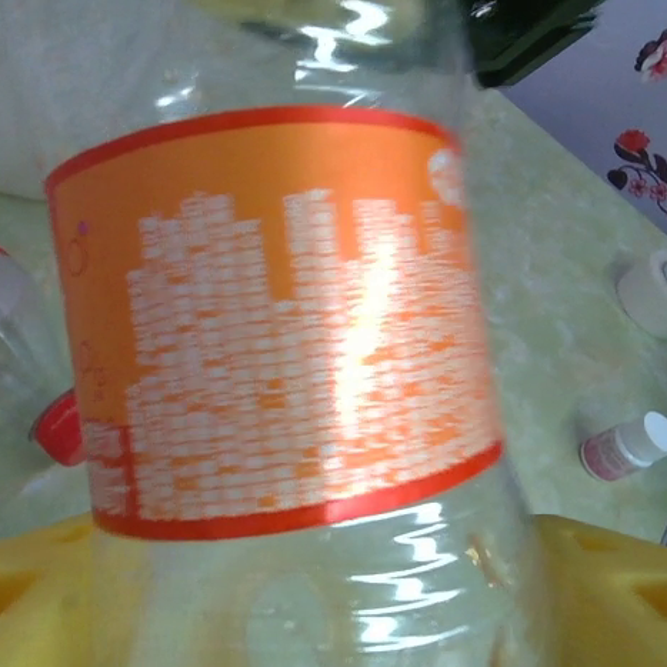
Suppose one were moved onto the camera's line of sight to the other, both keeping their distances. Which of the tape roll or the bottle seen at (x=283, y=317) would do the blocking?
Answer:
the bottle
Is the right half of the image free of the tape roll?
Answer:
no
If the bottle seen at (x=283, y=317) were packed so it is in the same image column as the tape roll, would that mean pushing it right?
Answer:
yes
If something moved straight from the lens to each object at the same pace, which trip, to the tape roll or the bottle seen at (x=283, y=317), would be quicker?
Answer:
the bottle
